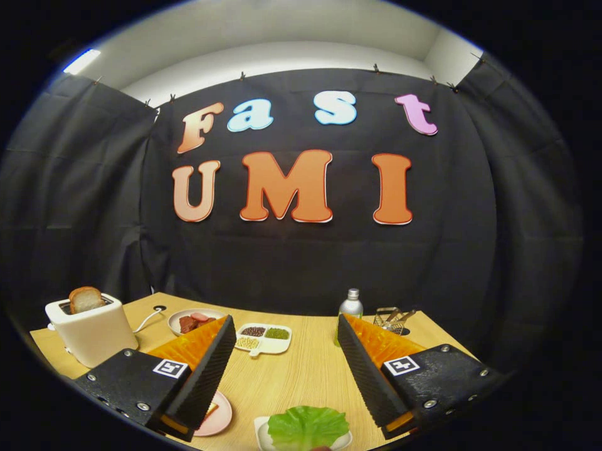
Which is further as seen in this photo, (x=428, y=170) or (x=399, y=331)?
(x=428, y=170)

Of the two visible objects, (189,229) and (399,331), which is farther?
(189,229)

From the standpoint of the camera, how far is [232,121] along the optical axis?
83.5cm

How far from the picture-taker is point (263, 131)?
803 mm

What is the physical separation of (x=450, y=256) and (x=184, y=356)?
91.1cm

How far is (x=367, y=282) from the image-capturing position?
73.1 centimetres

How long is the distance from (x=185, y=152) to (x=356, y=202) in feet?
2.92

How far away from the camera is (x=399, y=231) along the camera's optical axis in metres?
0.71

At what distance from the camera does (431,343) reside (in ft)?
1.24

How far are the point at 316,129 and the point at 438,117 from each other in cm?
60.9

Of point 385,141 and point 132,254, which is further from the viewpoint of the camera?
point 132,254

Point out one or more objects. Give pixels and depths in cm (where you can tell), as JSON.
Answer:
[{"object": "bottle", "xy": [351, 305], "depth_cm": 44.6}, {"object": "bread slice", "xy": [86, 299]}, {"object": "pink plate", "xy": [217, 416]}, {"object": "white toaster", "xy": [92, 332]}, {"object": "leafy greens", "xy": [308, 426]}, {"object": "wire rack", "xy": [392, 318]}]

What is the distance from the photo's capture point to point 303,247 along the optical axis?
0.77 m

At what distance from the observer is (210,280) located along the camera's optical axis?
858 millimetres

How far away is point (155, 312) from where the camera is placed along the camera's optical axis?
508 millimetres

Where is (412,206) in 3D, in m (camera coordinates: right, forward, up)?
(0.427, 0.705, 0.087)

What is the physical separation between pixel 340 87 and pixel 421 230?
31.95 inches

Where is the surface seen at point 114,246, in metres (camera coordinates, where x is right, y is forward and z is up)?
(-1.006, 0.765, -0.117)
